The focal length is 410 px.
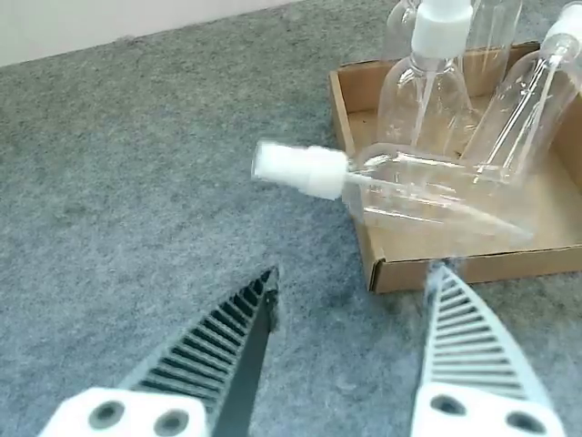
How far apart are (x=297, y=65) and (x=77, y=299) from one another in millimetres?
248

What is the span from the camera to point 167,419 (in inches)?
2.99

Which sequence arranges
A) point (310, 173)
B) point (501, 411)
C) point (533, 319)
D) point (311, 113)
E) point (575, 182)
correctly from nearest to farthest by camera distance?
point (501, 411)
point (310, 173)
point (533, 319)
point (575, 182)
point (311, 113)

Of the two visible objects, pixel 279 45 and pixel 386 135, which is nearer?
pixel 386 135

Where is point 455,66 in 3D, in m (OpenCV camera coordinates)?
(0.077, -0.070, 0.192)

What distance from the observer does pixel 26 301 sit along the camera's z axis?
24.8 cm

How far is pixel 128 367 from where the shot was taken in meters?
0.223

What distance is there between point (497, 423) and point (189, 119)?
30.2 cm

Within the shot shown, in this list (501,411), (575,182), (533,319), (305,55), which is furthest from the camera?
(305,55)

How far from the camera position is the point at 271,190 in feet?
0.922

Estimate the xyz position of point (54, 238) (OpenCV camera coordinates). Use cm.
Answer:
(-15.6, 1.4, 27.2)

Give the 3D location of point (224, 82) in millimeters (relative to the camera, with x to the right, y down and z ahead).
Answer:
(-56, -114, 348)

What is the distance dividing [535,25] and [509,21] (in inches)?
0.84

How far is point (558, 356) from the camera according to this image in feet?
0.687

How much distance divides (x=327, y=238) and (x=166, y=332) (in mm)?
109

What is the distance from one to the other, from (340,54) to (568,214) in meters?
0.215

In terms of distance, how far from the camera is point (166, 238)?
0.872 ft

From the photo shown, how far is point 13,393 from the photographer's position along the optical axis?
0.219 m

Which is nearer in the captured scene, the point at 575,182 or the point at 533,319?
the point at 533,319

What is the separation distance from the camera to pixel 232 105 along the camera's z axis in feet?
1.087

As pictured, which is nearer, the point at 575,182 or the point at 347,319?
the point at 347,319

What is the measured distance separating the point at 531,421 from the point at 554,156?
25.9 cm

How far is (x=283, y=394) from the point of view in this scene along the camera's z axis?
0.209 metres
